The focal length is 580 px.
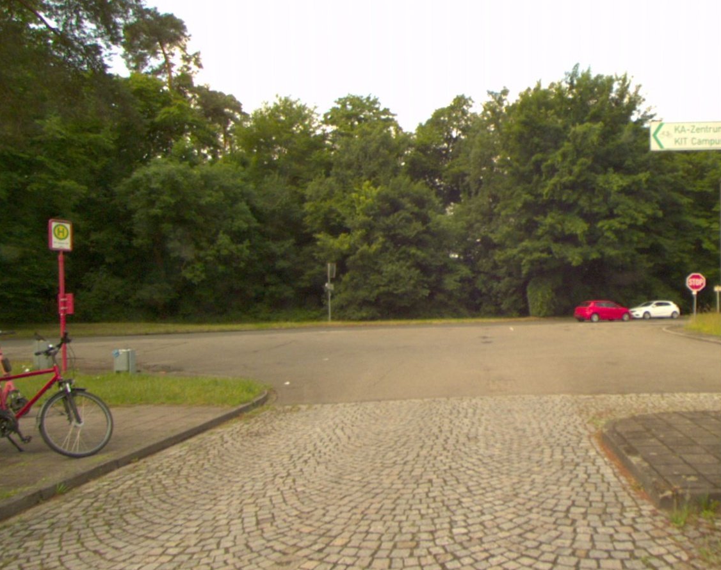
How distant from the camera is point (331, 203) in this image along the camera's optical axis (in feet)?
146

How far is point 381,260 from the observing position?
142 feet

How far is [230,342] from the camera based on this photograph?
2567cm

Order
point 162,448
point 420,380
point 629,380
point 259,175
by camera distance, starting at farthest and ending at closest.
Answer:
point 259,175, point 420,380, point 629,380, point 162,448

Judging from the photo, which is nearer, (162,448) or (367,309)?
(162,448)

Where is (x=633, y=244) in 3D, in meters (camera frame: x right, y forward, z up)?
(20.20, 40.15, 3.06)

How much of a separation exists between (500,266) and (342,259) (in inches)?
498

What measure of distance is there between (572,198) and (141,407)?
35117 mm

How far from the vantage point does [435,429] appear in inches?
304

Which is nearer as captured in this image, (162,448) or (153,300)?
(162,448)

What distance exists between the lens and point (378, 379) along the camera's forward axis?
1303 centimetres

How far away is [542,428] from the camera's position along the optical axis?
24.2 ft

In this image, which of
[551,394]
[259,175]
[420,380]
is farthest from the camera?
[259,175]

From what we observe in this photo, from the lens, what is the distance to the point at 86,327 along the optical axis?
3557 centimetres

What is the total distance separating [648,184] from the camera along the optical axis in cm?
4023

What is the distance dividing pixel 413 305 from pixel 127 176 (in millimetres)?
21542

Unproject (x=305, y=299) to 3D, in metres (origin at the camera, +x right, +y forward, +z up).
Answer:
(-4.04, 49.77, -1.22)

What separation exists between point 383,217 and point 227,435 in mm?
38574

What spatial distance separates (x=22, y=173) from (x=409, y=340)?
2592 centimetres

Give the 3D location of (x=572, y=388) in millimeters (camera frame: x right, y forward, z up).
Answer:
(3976, 10283, -1929)

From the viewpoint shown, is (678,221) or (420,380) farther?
(678,221)

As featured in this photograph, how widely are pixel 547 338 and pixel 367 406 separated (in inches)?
592

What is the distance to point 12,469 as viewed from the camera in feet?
22.0
